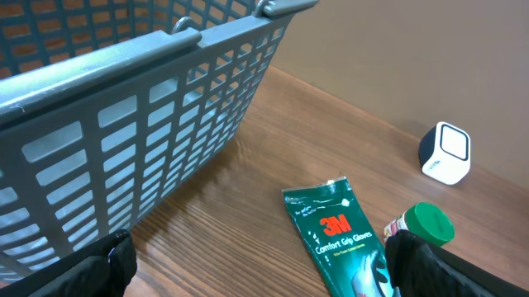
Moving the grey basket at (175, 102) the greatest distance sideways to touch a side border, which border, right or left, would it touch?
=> right
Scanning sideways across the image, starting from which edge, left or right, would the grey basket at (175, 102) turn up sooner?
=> left
